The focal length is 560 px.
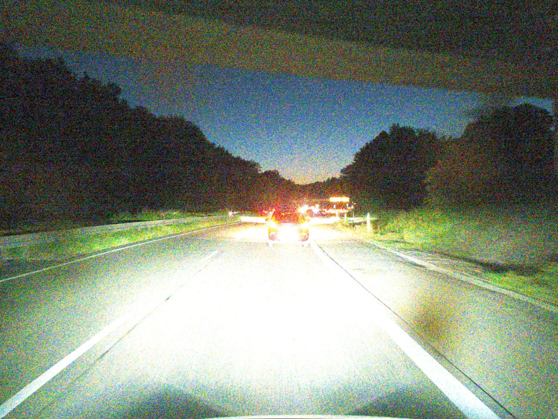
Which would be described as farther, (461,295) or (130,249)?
(130,249)

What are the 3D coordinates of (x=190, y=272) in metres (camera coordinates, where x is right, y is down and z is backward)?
(-2.08, 1.43, -13.34)

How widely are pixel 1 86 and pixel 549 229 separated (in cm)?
5327

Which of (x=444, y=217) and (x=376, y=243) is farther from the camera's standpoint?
(x=444, y=217)

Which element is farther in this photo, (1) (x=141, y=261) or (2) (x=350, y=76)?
(2) (x=350, y=76)

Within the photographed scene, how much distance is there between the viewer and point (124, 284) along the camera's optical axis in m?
11.3

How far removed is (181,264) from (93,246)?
5.69 meters

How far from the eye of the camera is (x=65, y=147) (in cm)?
6536

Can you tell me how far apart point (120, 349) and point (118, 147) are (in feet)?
220

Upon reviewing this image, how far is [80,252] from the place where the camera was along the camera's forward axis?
17.9 meters

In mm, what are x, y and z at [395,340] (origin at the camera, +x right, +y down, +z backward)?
(1387, 1491, -6708)

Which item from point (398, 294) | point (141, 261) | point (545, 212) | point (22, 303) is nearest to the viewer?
point (22, 303)

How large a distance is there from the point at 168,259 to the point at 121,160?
189 ft

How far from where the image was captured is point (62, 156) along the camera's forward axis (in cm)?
6532

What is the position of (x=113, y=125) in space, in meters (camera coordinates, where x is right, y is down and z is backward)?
(-20.52, -9.94, -69.98)

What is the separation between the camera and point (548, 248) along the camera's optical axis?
18548 mm

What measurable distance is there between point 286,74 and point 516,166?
633 inches

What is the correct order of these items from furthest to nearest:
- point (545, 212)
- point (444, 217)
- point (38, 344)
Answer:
point (444, 217)
point (545, 212)
point (38, 344)

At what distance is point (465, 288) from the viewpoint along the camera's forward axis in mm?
11554

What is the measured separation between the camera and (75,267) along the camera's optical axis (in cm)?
1439

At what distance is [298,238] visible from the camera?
69.0 ft

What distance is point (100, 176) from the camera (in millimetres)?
65378

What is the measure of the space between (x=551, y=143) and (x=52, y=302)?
2656cm
